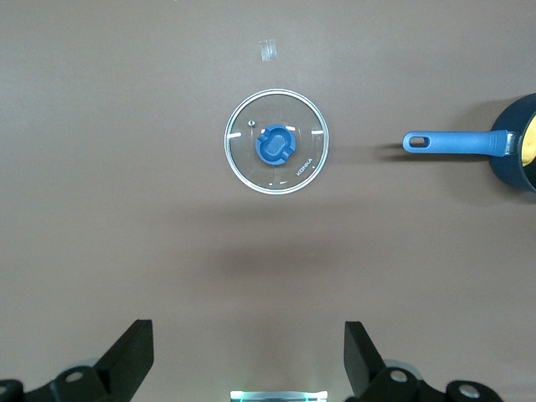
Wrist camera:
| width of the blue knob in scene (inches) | 2.1 |
